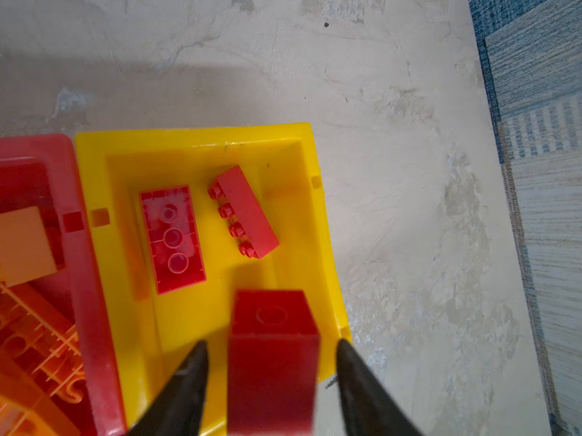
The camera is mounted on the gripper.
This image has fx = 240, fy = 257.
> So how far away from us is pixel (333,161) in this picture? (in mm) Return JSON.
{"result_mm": 253}
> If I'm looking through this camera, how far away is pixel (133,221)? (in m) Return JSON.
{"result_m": 0.139}
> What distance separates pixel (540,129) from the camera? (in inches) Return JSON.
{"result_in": 15.8}
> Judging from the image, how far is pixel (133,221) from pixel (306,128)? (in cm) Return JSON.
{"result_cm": 11.6}
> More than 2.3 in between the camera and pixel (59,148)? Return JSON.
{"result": true}
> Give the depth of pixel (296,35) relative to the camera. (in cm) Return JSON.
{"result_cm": 23.8}
